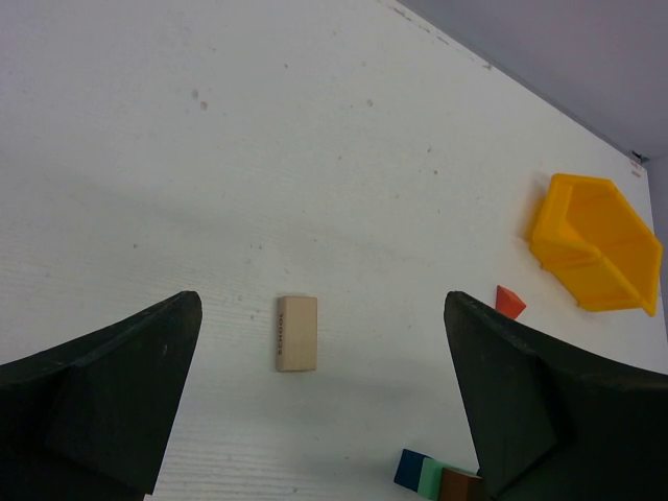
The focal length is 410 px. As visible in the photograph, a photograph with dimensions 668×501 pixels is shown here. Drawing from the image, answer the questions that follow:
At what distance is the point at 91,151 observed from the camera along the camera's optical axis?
0.950ft

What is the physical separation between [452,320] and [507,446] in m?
0.052

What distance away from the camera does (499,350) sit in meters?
0.101

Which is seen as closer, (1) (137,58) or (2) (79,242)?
(2) (79,242)

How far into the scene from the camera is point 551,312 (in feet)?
1.733

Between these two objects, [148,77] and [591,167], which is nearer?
[148,77]

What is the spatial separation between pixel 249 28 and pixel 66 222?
241mm

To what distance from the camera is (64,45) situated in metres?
0.295

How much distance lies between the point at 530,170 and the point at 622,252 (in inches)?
6.83

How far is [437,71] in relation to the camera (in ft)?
1.669

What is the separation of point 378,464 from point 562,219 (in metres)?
0.362

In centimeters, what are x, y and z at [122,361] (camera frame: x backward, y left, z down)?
(-9.7, 5.3, 2.6)

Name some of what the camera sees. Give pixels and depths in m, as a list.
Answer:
- tan block (296, 332): 0.328 m
- red wedge (509, 302): 0.473 m

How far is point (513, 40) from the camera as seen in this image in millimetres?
560

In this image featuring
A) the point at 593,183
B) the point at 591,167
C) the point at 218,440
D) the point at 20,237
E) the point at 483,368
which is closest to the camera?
the point at 483,368

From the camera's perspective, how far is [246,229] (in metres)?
0.337

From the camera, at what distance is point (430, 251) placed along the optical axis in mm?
438

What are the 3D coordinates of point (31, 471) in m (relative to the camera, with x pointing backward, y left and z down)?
(-0.071, 0.054, 0.038)
